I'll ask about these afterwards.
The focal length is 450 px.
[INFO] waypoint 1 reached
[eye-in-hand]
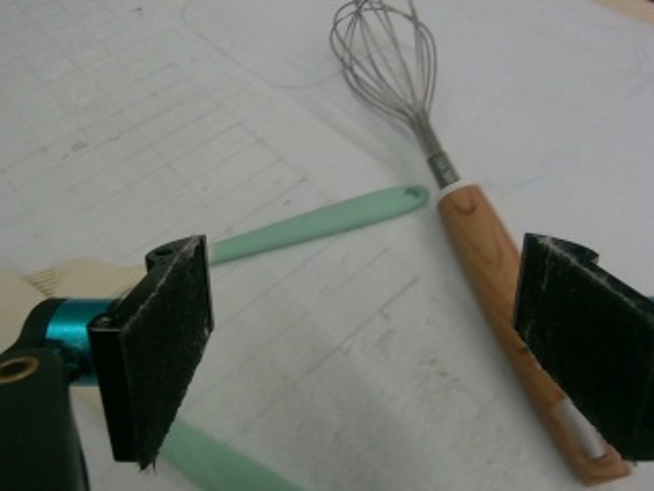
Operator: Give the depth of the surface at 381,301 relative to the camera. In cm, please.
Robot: 19.0
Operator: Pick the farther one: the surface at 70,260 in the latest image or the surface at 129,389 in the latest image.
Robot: surface at 70,260 in the latest image
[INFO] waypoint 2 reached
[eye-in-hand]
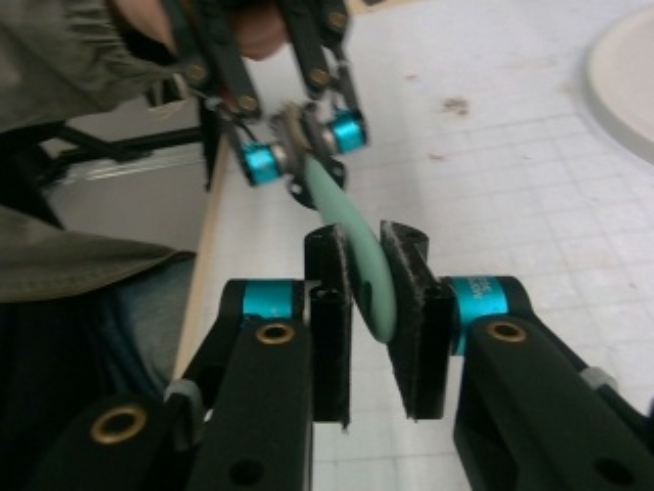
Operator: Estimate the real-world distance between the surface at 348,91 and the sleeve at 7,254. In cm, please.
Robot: 27.8
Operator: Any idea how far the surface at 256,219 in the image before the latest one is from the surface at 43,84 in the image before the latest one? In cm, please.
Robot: 18.4
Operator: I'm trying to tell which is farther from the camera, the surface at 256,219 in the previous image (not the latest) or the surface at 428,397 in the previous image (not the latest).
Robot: surface at 256,219 in the previous image (not the latest)
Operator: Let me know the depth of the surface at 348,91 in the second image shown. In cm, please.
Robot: 17.7
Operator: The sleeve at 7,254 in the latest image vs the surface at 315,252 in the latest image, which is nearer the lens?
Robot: surface at 315,252 in the latest image
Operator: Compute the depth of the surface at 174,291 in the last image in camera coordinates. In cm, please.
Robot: 36.1
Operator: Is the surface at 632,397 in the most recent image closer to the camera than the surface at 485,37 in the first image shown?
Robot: yes
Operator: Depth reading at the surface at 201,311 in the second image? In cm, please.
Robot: 24.6
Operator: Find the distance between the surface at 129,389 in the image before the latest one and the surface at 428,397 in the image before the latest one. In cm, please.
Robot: 12.8
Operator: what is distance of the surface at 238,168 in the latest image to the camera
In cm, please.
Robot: 32.1
